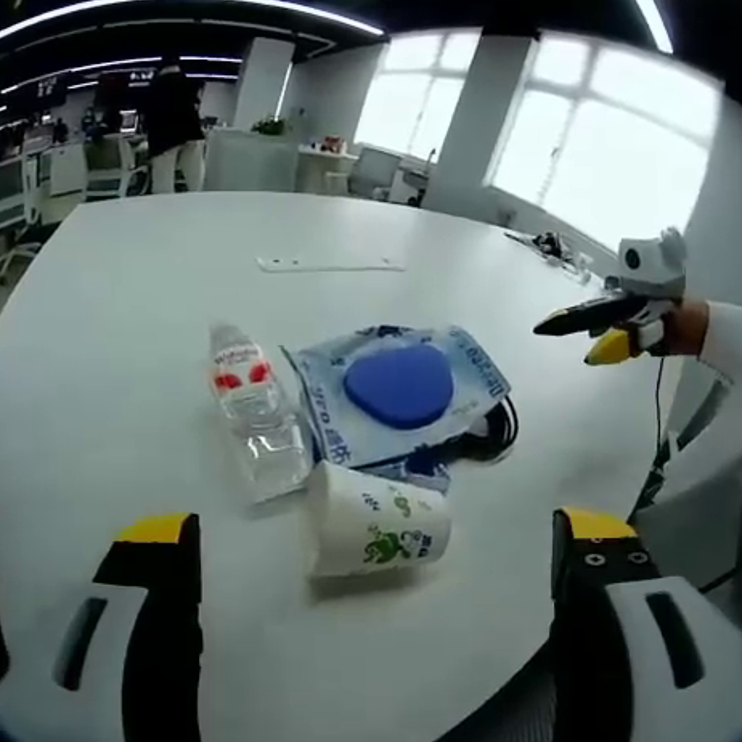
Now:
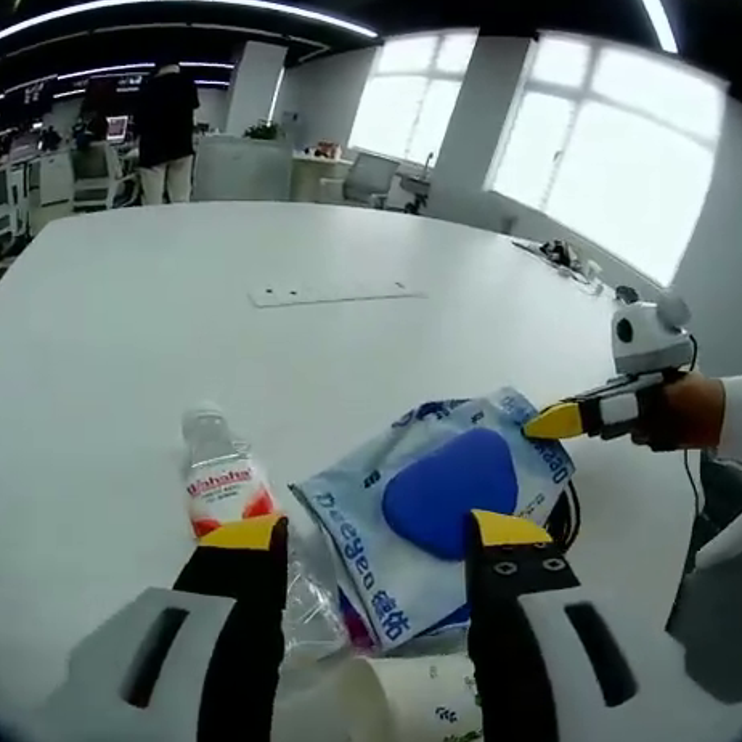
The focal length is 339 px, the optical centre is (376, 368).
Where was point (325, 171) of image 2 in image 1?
[330, 165]
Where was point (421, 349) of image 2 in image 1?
[396, 306]
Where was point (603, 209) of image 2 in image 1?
[598, 205]
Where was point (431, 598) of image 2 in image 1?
[371, 445]
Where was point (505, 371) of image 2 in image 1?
[468, 328]
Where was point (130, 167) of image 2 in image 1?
[141, 160]
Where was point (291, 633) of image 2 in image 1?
[271, 456]
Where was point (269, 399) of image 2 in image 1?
[272, 330]
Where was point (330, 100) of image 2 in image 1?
[336, 96]
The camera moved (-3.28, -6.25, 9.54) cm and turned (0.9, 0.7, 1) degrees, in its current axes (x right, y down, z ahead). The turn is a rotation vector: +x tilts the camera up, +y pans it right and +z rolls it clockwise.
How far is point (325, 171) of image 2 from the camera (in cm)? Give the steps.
In image 1: (330, 165)
Lens distortion: too large to triangulate
Depth by eye ≈ 298.7 cm
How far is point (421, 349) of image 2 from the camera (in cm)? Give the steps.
In image 1: (396, 306)
Lens distortion: small
Without the rotation = (396, 306) rotated by (-0.9, -0.7, -1) degrees = (391, 311)
Disparity in y = 311 - 349 = -38 px
Pixels from centre = 311 - 368 = -57 px
Depth = (focal length * move down - pixels from centre * move ahead) / disparity = (339 * (-6.25) - (-57) * 9.54) / (-38) = (-2118.75 - (-543.78)) / (-38) = -1574.97 / (-38) = 41.4 cm
